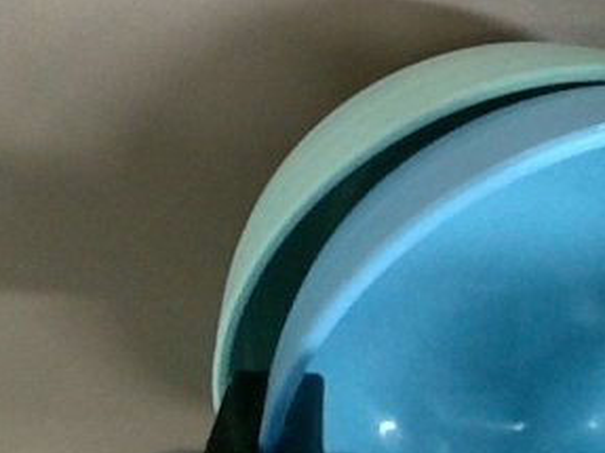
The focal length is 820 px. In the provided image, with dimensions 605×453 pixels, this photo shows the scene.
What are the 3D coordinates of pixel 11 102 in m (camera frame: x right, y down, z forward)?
(-0.065, -0.028, 0.183)

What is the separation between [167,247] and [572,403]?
10.8cm

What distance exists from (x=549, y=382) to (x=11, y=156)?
0.14 meters

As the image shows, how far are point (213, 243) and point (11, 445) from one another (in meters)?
0.09

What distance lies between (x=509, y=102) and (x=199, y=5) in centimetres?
7.2

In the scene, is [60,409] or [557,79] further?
[60,409]

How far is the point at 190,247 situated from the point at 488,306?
0.08 meters

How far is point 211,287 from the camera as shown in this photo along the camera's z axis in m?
0.22

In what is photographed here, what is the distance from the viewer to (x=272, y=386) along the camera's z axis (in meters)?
0.14

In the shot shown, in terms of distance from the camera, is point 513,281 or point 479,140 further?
point 513,281

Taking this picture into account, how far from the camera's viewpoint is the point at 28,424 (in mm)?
240

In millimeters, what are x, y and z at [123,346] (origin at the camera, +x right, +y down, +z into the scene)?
(-49, 32, 229)

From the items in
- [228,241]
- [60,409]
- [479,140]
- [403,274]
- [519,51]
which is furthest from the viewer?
[60,409]

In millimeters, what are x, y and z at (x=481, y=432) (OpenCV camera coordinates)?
(43, 50, 202)

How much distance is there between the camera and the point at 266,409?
140mm

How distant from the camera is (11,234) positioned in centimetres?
20.3

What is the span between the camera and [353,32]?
18.8 cm

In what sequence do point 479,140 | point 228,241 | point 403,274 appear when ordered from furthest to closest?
point 228,241 > point 403,274 > point 479,140

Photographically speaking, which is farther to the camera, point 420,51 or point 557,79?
point 420,51

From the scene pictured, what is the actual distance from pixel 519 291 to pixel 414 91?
0.213ft

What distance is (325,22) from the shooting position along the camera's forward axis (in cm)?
18.5

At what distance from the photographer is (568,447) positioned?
0.659ft

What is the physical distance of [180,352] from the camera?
0.768ft
